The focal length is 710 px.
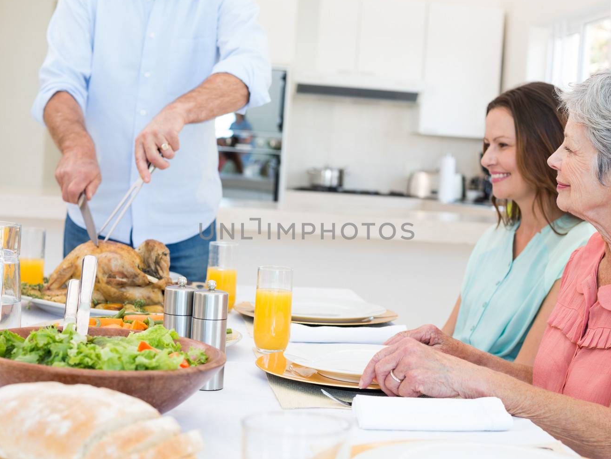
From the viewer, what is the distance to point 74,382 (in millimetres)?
706

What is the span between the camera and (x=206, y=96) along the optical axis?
6.07 feet

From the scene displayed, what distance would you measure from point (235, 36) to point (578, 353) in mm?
1282

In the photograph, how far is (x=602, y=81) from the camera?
1.19 metres

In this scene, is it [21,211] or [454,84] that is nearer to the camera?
[21,211]

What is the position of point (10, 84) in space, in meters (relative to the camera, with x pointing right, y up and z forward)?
(-2.77, 1.36, 6.61)

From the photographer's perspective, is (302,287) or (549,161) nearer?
(549,161)

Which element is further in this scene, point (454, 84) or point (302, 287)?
point (454, 84)

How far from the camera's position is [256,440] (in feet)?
1.67

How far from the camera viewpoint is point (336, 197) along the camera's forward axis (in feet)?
18.3

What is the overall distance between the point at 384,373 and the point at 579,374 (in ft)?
1.26

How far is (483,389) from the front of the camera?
104cm

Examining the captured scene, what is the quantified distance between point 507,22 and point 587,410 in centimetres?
536

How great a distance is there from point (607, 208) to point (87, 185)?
112 centimetres

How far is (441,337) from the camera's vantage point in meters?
1.43

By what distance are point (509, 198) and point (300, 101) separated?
436 centimetres

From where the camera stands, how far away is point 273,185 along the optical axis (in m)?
5.38

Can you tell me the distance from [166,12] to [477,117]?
13.7ft

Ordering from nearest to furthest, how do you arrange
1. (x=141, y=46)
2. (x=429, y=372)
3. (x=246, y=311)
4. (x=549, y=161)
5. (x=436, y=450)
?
(x=436, y=450), (x=429, y=372), (x=549, y=161), (x=246, y=311), (x=141, y=46)

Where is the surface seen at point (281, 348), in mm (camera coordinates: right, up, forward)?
(-42, -213, 1260)

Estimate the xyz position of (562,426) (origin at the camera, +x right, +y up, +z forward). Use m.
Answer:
(0.37, -0.29, 1.02)

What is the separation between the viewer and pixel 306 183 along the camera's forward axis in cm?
612

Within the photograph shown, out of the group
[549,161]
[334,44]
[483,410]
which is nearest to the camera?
[483,410]
